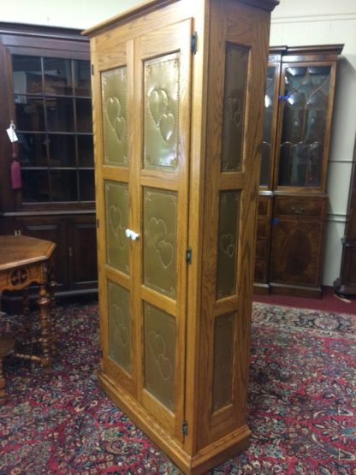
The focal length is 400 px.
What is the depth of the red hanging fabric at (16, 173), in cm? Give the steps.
Opposite edges: (14, 156), (17, 190)
Real size ~ 26.3 cm
Apparent size = sqrt((17 - 14)**2 + (190 - 156)**2) = 34 px
Distance = focal length * real size / apparent size = 400 * 26.3 / 34 = 309.4 cm
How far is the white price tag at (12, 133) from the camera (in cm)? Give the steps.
Opposite edges: (10, 126), (16, 141)
Real size ~ 13.1 cm
Apparent size = sqrt((16 - 10)**2 + (141 - 126)**2) = 16 px
Distance = focal length * real size / apparent size = 400 * 13.1 / 16 = 327.5 cm
